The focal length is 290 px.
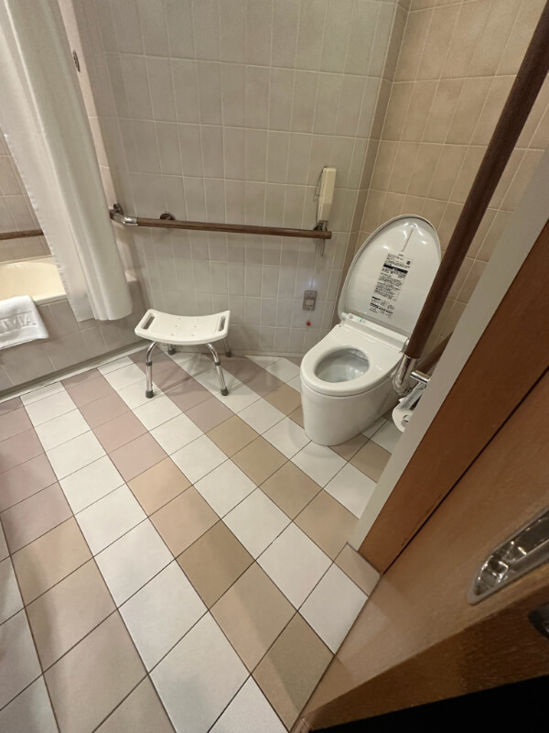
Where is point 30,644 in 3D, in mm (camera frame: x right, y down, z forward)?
(-709, 808, 841)

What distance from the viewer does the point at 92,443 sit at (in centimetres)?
139

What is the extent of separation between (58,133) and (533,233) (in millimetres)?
1666

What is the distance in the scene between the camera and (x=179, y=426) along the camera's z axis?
149 cm

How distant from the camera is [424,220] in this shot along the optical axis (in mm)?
1182

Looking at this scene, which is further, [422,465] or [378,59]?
[378,59]

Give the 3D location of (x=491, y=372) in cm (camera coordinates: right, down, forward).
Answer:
(35, 1, 47)

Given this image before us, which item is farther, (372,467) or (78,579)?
(372,467)

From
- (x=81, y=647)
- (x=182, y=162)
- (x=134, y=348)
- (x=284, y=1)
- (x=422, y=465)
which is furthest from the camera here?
(x=134, y=348)

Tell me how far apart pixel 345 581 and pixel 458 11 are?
1.98 m

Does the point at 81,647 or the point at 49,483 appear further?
the point at 49,483

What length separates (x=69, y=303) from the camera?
1.59m

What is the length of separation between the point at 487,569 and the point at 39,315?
193 cm

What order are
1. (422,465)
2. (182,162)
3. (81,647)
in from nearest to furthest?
(422,465) < (81,647) < (182,162)

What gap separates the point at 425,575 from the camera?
1.53 feet

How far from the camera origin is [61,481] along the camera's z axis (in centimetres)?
123

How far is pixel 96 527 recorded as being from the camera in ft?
3.60

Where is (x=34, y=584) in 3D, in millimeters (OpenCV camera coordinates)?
(-790, 715, 952)

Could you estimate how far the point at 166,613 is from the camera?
91cm

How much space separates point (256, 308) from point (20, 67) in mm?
1331

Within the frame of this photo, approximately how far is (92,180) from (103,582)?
164 cm

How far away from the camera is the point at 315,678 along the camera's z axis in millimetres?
804

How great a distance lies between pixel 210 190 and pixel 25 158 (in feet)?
2.53
